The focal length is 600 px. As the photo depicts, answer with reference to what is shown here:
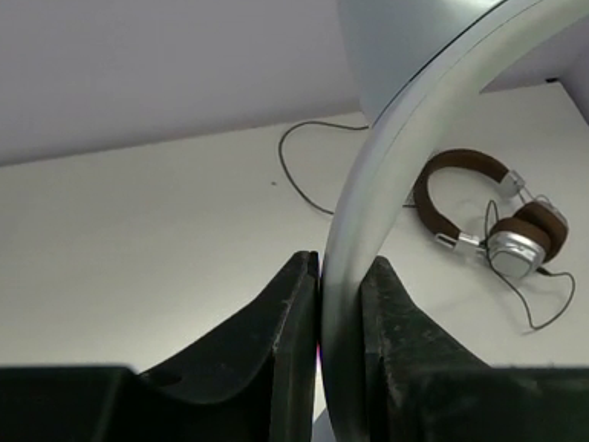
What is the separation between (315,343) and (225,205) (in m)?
0.575

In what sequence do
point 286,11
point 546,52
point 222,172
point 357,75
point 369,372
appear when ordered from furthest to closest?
point 546,52 > point 222,172 > point 286,11 > point 357,75 > point 369,372

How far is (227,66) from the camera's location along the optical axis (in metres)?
0.648

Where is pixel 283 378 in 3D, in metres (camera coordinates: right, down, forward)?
(-0.001, 0.022, 0.085)

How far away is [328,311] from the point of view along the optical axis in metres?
0.125

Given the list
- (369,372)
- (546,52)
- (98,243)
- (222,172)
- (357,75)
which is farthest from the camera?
(546,52)

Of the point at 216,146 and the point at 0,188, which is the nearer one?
the point at 0,188

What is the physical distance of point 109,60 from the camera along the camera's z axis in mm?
581

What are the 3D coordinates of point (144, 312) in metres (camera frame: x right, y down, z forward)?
(-0.148, 0.091, 0.622)

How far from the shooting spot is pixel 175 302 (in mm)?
634

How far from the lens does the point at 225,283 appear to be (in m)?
0.656

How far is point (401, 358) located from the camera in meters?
0.081

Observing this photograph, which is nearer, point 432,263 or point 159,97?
point 159,97

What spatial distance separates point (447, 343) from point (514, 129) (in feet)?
2.835

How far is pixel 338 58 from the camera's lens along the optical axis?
27.55 inches

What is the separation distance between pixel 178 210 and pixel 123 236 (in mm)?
65

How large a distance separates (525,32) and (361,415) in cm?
8.5

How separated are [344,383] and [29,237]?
57.5 cm

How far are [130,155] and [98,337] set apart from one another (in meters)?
0.212

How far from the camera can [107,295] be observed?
0.621 metres

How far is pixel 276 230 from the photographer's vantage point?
700 mm

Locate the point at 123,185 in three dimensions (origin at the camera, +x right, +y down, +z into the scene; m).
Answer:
(-0.186, -0.039, 0.682)
